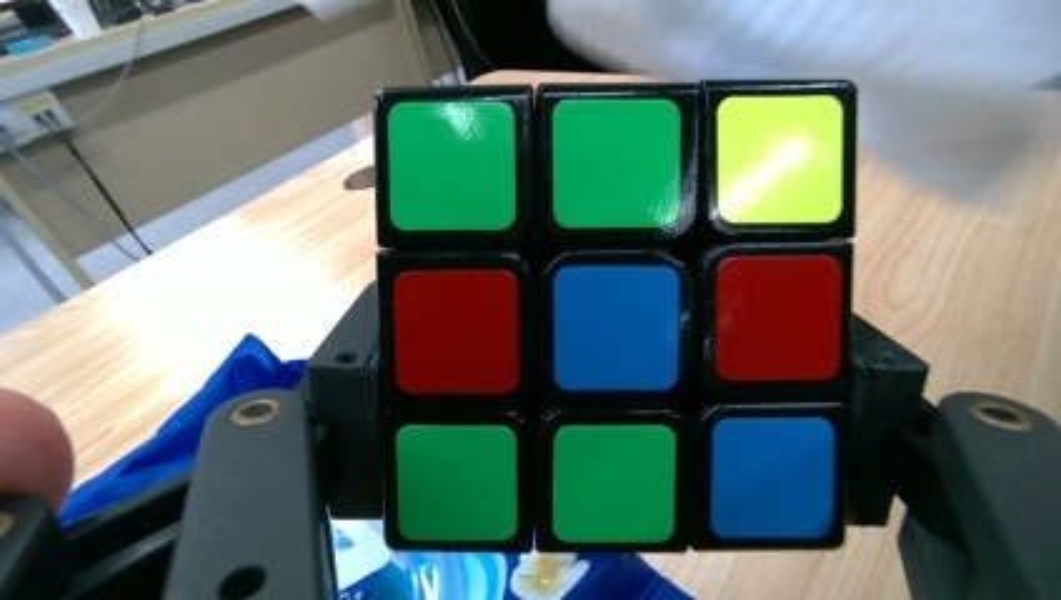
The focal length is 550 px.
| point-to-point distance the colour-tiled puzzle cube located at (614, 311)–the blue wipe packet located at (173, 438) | 215 millimetres. |
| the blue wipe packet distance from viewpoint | 212 millimetres. |
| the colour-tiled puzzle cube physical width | 58 millimetres. |
